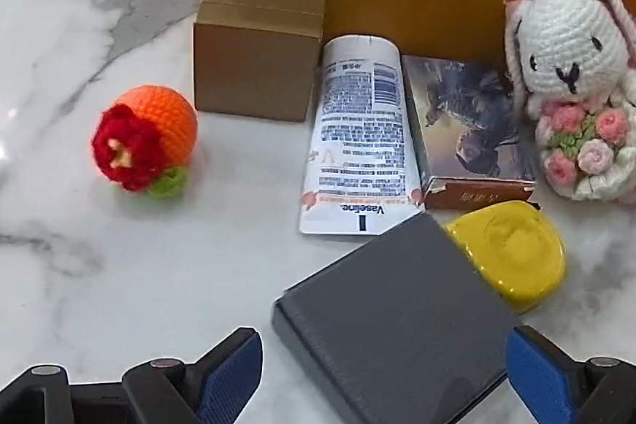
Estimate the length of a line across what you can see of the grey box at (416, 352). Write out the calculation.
Actual span ≈ 7.2 cm
Edge pixels: (345, 256), (464, 415)
Apparent span = √((464 − 345)² + (415 − 256)²) = 199 px
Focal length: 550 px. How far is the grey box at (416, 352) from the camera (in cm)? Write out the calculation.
Depth = focal length × actual span / apparent span = 550 × 7.2 / 199 = 19.9 cm
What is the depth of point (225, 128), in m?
0.262
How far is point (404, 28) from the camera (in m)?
0.281
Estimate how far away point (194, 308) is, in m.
0.207
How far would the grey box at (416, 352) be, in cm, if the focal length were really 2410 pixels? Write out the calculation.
Depth = focal length × actual span / apparent span = 2410 × 7.2 / 199 = 87.2 cm
